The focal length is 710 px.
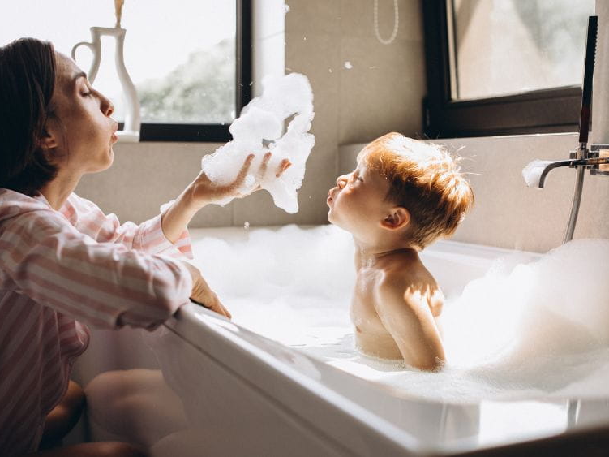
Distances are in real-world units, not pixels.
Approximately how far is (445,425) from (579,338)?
35.8 inches

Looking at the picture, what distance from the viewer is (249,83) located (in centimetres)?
265

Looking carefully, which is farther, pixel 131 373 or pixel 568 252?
pixel 568 252

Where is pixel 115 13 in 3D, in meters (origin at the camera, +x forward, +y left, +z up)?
(2.27, 0.61, 0.69)

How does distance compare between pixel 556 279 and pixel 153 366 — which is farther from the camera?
pixel 556 279

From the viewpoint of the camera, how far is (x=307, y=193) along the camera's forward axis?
254cm

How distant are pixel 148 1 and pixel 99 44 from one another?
423 mm

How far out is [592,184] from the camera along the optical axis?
1529mm

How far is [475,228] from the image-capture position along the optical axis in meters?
1.97

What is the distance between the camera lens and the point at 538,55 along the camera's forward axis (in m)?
2.08

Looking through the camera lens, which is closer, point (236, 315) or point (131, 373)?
point (131, 373)

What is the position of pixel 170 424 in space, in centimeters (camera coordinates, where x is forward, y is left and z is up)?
(101, 19, -28)

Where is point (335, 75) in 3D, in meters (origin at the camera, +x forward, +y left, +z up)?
(2.47, -0.11, 0.53)

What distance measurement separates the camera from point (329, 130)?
2506mm

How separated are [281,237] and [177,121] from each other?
0.63 metres

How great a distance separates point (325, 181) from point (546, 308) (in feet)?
4.04

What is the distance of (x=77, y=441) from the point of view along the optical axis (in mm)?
1470

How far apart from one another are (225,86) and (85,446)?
1.77m

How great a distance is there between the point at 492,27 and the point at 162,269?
1710mm

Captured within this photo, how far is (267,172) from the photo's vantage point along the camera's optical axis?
1.36 m

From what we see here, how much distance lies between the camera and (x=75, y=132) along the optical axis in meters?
1.18

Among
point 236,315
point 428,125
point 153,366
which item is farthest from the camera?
point 428,125

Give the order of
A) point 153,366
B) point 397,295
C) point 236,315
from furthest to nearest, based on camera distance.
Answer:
point 236,315 → point 397,295 → point 153,366
